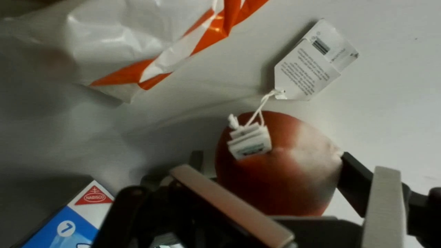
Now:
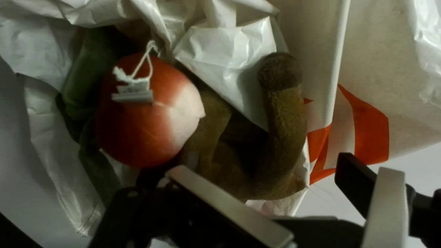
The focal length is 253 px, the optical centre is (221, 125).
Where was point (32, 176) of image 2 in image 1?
out of view
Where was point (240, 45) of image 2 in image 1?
out of view
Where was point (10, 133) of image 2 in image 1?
out of view
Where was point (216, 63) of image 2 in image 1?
out of view
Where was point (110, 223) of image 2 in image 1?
on the gripper
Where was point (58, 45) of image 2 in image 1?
out of view
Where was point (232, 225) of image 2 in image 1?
on the gripper
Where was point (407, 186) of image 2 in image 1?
on the gripper
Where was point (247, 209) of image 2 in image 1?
on the gripper
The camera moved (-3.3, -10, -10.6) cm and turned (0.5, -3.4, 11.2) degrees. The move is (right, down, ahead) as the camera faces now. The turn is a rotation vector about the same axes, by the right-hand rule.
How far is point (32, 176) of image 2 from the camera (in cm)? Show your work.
Same point in image 1: out of view, so can't triangulate
Depth: about 41.9 cm
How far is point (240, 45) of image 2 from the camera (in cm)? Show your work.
Same point in image 1: out of view, so can't triangulate
Depth: about 16.3 cm
